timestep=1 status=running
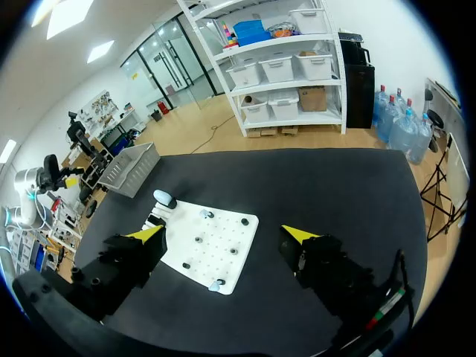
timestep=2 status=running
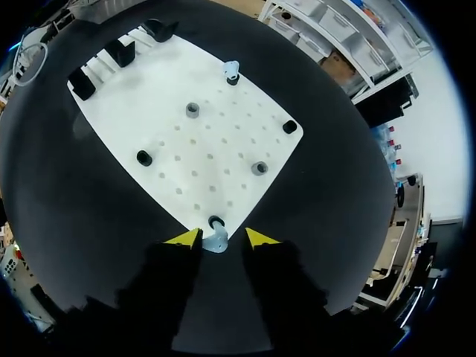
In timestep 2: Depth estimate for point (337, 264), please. 16.6 cm from the camera.
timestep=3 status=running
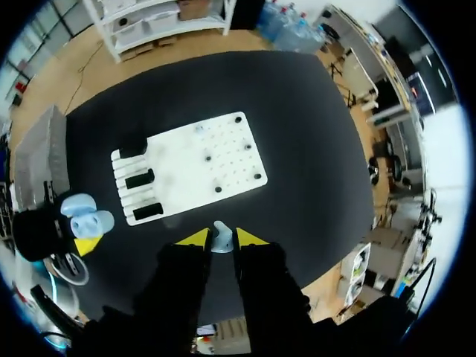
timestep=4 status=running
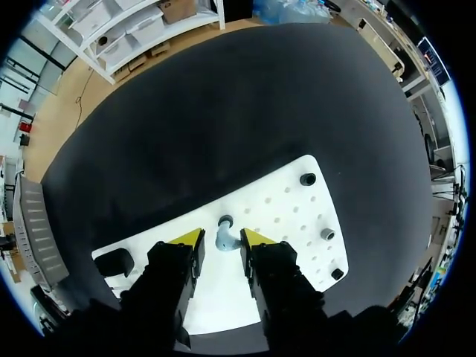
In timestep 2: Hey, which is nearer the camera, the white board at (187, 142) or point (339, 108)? That's the white board at (187, 142).
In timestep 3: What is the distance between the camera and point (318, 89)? Around 36.3 cm.
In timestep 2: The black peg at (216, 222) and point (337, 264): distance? I get 20.6 cm.
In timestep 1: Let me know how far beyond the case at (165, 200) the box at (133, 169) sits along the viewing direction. About 15.4 cm.
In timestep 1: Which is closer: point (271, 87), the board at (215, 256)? The board at (215, 256), it seems.
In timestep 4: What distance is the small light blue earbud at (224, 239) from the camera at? I'd say 9.8 cm.
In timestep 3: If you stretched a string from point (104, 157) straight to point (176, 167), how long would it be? It comes to 17.8 cm.
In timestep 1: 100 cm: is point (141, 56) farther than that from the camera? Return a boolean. true
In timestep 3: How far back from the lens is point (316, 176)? Depth: 33.4 cm.
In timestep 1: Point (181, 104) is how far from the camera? 401.3 cm, roughly.
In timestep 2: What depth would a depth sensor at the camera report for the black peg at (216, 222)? About 12.3 cm.
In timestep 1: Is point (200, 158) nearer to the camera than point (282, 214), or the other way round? point (282, 214)
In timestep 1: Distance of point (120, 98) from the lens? Close to 338.5 cm.
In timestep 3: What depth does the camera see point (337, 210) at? Somewhere near 33.9 cm.
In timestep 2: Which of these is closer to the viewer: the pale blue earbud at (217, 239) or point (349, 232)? I'd say the pale blue earbud at (217, 239).
